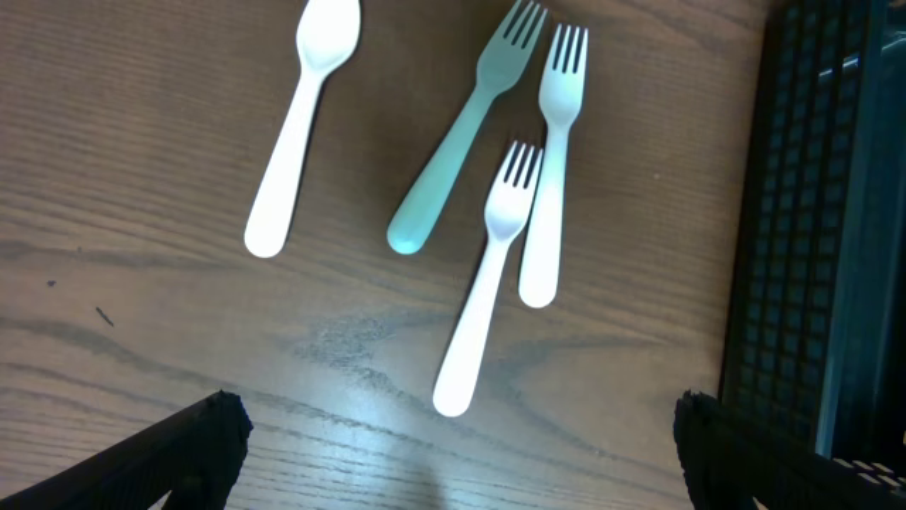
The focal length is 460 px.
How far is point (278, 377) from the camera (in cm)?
26.2
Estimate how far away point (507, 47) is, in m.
0.265
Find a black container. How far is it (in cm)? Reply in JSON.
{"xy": [813, 381], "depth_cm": 20.7}
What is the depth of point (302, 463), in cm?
26.4
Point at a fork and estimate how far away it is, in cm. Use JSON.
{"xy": [507, 207], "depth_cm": 26.6}
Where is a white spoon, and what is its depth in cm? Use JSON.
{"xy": [329, 30], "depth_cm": 25.7}
